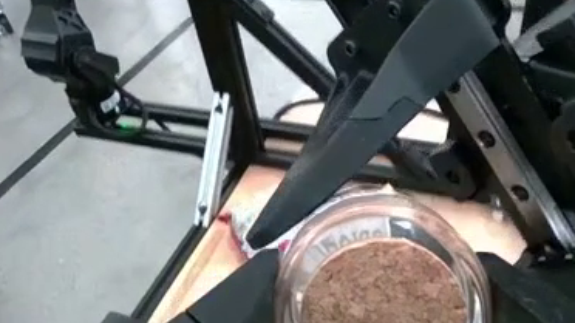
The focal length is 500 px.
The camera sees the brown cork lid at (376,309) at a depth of 0.3 feet.
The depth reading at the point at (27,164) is 7.3 feet.
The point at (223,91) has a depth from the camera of 1.9 feet.
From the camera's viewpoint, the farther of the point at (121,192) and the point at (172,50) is the point at (172,50).
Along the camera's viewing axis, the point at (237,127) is 2.0 feet out.
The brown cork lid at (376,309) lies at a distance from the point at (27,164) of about 7.9 feet.
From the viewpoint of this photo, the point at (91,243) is 5.9 feet away.
